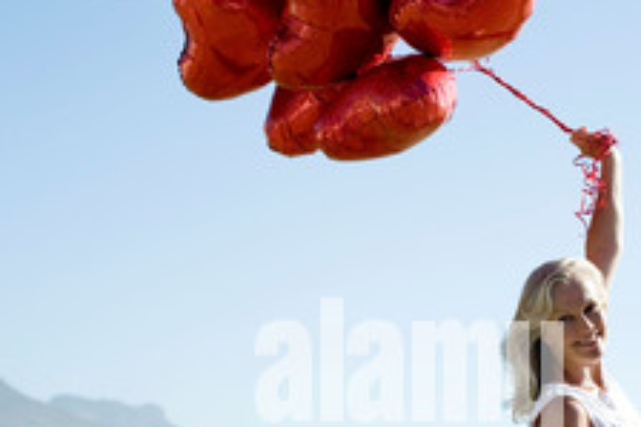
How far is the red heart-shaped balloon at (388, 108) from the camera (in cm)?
350.2
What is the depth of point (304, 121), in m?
3.843
